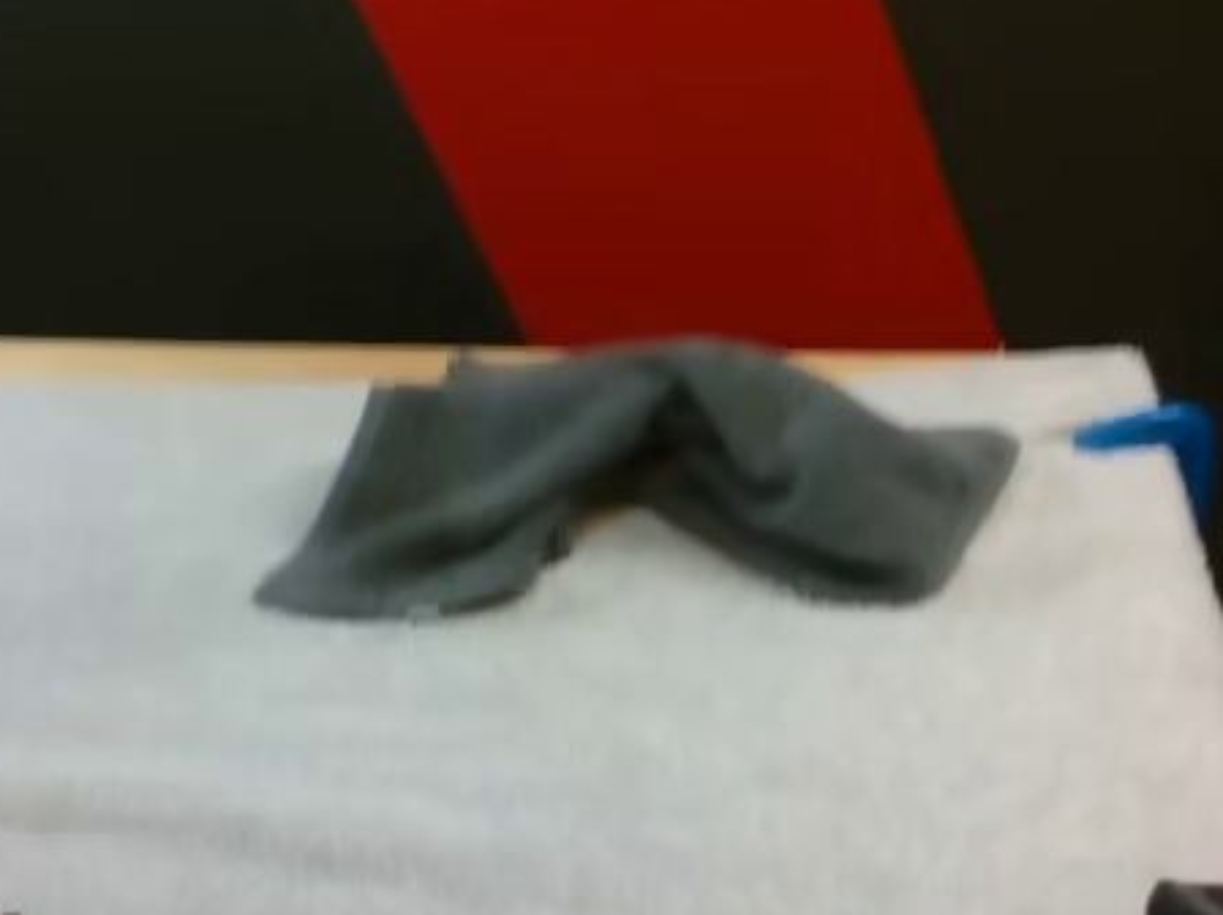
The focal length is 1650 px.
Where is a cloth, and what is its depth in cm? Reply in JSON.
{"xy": [467, 483], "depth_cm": 64.1}
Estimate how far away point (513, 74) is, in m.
0.97
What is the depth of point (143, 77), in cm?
99.1
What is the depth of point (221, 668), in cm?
59.8
